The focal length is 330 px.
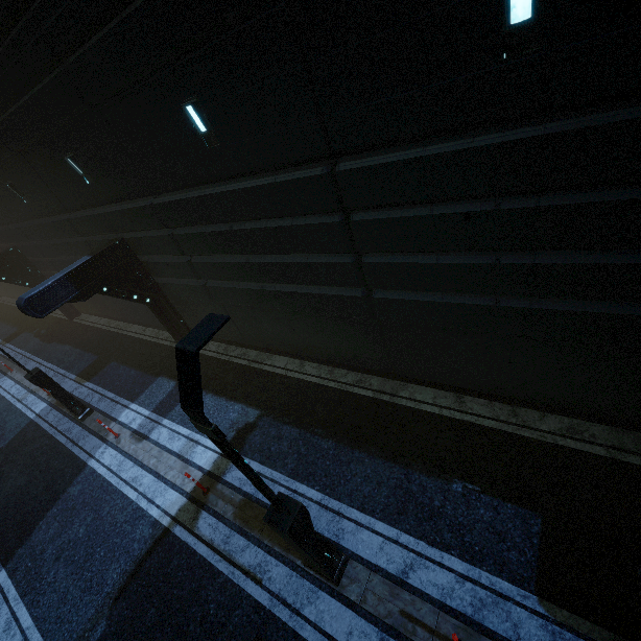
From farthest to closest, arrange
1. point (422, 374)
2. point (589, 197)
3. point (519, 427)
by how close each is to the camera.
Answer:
point (422, 374)
point (519, 427)
point (589, 197)

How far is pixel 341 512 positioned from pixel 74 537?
7.35 m

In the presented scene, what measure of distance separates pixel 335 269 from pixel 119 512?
866 cm

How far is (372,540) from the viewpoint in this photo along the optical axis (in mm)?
6590

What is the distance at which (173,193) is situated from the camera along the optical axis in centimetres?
895

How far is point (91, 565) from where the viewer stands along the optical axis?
811 centimetres

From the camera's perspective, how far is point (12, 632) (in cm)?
751

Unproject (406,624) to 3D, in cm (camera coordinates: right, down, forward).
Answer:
(142, 502, 548)

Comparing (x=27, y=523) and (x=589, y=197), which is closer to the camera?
(x=589, y=197)

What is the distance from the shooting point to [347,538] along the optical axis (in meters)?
6.77

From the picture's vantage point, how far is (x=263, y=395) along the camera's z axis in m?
10.6

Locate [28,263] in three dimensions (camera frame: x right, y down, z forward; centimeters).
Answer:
(-1637, -319, 1886)

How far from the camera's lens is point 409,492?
7039mm

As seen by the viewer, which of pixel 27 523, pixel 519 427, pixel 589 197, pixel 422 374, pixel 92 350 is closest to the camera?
pixel 589 197

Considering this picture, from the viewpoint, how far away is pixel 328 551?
5823mm

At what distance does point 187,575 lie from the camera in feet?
23.7

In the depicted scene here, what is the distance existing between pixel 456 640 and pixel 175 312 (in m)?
12.5

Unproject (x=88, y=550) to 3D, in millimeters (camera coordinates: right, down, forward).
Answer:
(-5849, 5798, 8434)

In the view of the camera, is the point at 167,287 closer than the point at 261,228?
No

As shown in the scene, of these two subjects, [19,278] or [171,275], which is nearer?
[171,275]

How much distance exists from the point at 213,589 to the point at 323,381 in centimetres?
547

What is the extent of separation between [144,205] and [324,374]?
284 inches

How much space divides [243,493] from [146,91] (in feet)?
30.7
